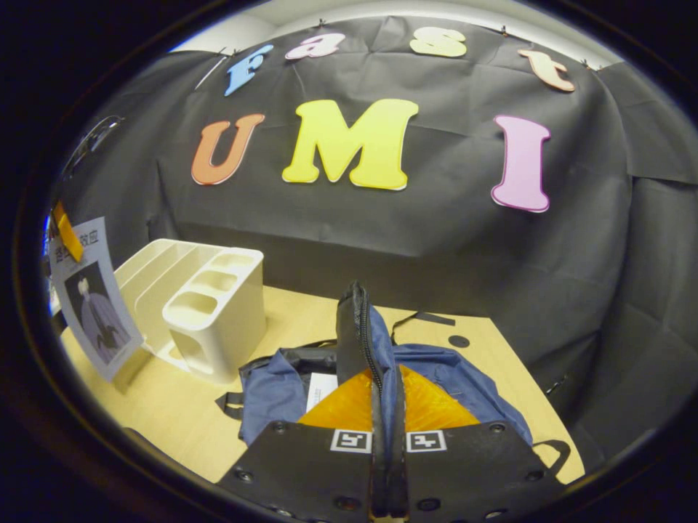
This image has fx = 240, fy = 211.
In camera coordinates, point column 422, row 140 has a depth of 0.535m.
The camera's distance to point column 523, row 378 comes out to 0.358m.
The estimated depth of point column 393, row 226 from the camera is 0.602m.
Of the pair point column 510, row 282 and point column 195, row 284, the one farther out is point column 510, row 282.
